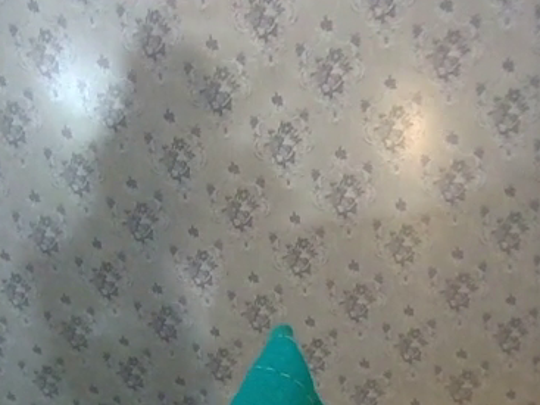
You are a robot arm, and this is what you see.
I want to know how far the spot at (381,221) is from the camera. 63.2cm
What is the true 3D distance from the spot at (65,89) to the spot at (121,364)? 33.6cm
I want to know how far the spot at (343,145) is from the camera. 61.3cm
What's the range from the camera to the spot at (449,77)? 58.7cm
I want to know how far the spot at (343,145) is from the spot at (94,162). 27.2cm
Tell me how far into the scene the spot at (94,162) sits, measured from the camera. 63.9cm
